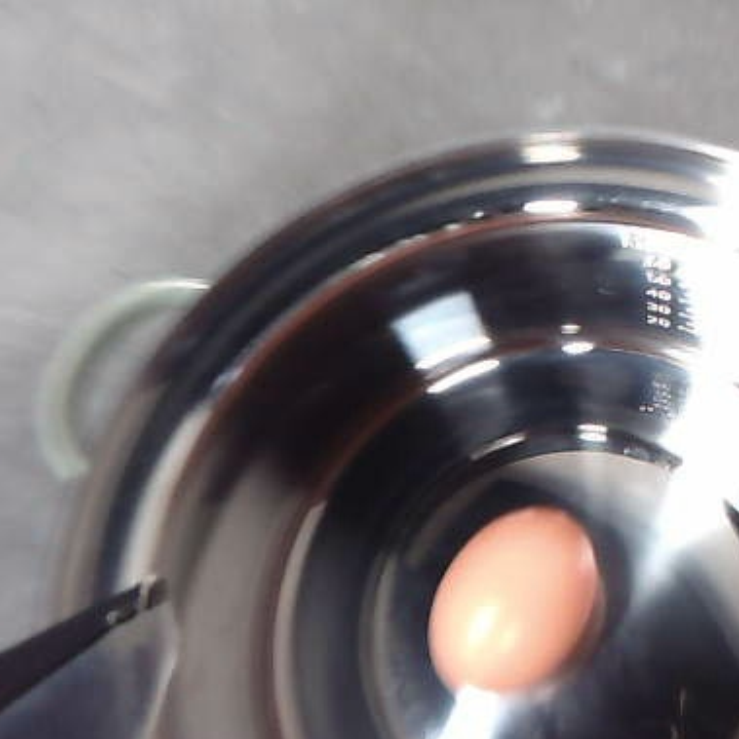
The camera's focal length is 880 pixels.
### how far sideways is the egg from the tool tip
In cm, please. Round it. Answer in JSON. Use signs: + is right.
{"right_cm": 1}

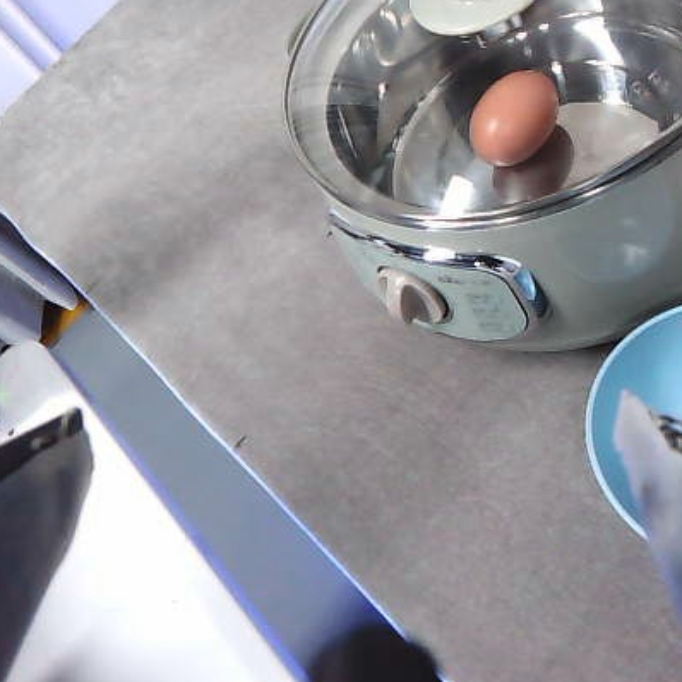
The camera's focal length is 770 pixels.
### how far sideways is the brown egg from the tool tip
In cm, please. Round it. Answer in JSON. Count right as positive.
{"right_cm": 8}

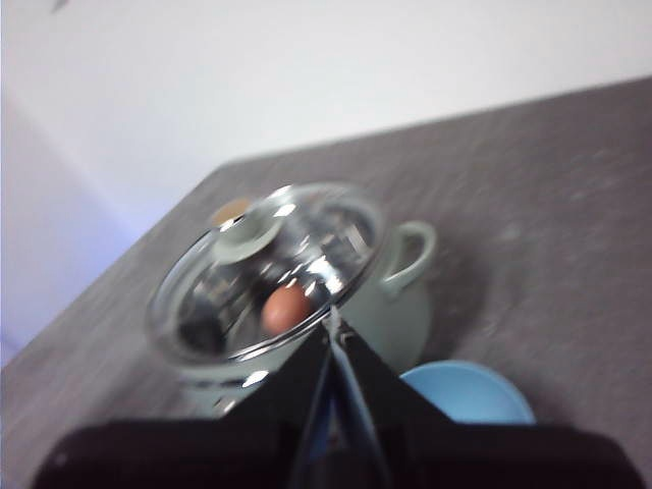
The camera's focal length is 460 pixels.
### how far sideways is the brown egg from the tool tip
In cm, please. Round it. Answer in JSON. Positive means right.
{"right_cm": -4}

